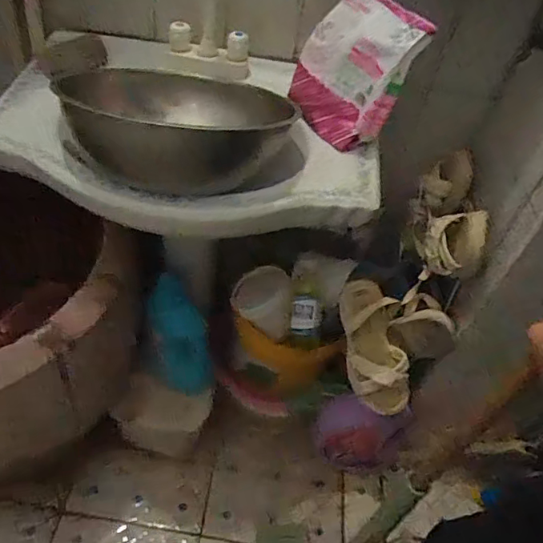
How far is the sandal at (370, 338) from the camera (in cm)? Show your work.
Opposite edges: (366, 279), (383, 414)
Actual size ≈ 25.1 cm
Size in pixels = √((383 − 366)² + (414 − 279)²) = 136 px
Focal length ≈ 520 px
Distance = focal length × actual size ÷ size in pixels = 520 × 25.1 ÷ 136 = 96.0 cm
